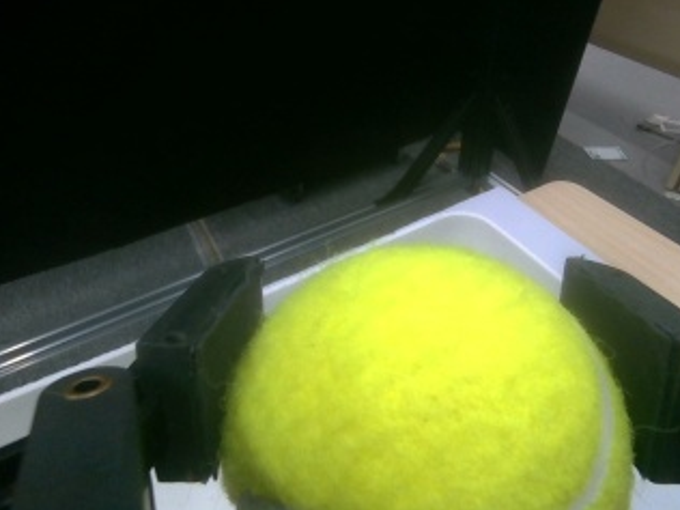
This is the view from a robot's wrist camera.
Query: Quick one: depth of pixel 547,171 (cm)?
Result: 158.5
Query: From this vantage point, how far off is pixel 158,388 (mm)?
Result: 70
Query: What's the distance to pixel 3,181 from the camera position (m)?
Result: 0.970
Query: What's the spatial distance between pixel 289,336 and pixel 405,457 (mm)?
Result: 27
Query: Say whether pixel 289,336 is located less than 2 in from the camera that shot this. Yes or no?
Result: No
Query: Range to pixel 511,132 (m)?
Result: 1.324
